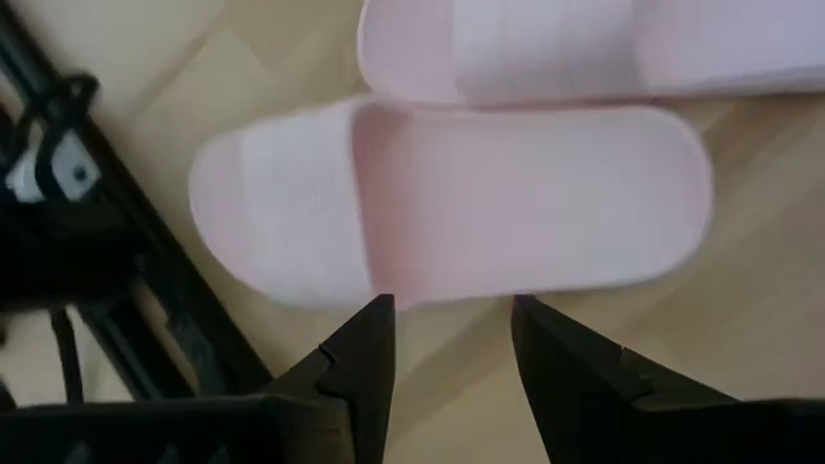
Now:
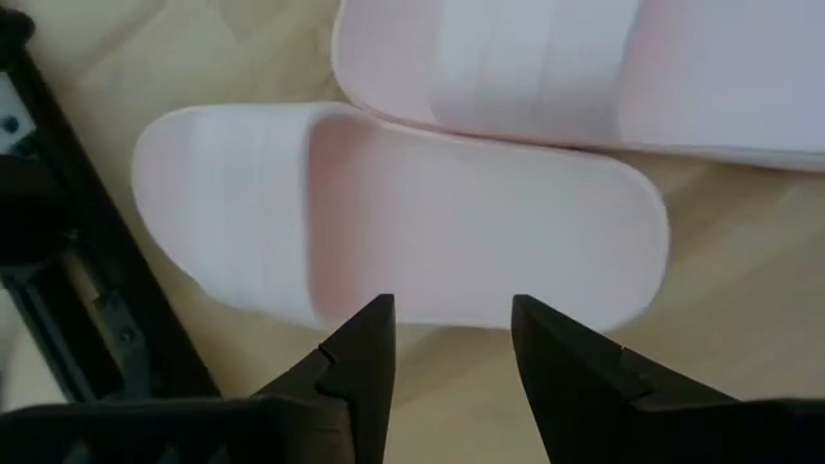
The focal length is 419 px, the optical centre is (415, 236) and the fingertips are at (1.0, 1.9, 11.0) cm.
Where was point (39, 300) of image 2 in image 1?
[116, 331]
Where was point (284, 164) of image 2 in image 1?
[330, 161]
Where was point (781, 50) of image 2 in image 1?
out of view
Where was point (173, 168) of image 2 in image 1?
[226, 183]
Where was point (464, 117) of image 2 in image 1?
[492, 92]
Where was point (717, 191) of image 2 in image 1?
[752, 125]
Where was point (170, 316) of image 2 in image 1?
[234, 330]
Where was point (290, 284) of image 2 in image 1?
[352, 274]
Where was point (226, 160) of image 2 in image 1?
[274, 164]
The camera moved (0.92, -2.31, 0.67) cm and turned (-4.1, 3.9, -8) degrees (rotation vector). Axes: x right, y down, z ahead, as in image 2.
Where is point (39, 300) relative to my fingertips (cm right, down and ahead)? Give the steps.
Same point in image 1: (116, 331)
Lens distortion: small
Without the rotation = (116, 331) rotated by (4.1, -3.9, 8) degrees = (65, 258)
Parallax in y = 258 - 300 = -42 px
Pixels from centre = 258 - 236 = 22 px
Depth = (focal length * move down - pixels from centre * move ahead) / parallax = (419 * (-2.31) - 22 * 0.67) / (-42) = (-967.89 - 14.74) / (-42) = -982.63 / (-42) = 23.4 cm
Right of the camera ≈ -21.4 cm
Down from the camera ≈ 3.7 cm
From the fingertips = (right, down, depth) - fingertips = (-21.4, 3.7, 23.4) - (1.0, 1.9, 11.0) = (-22.4, 1.8, 12.4) cm
If I closed now, would that point be between the fingertips? no
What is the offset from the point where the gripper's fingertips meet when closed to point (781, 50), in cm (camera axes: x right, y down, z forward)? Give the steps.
Same point in image 1: out of view, so can't triangulate
Depth ≈ 16.8 cm
Right of the camera ≈ 14.9 cm
Down from the camera ≈ -7.5 cm
From the fingertips = (right, down, depth) - fingertips = (14.9, -7.5, 16.8) - (1.0, 1.9, 11.0) = (13.9, -9.4, 5.8) cm
If I closed now, would that point be between the fingertips? no
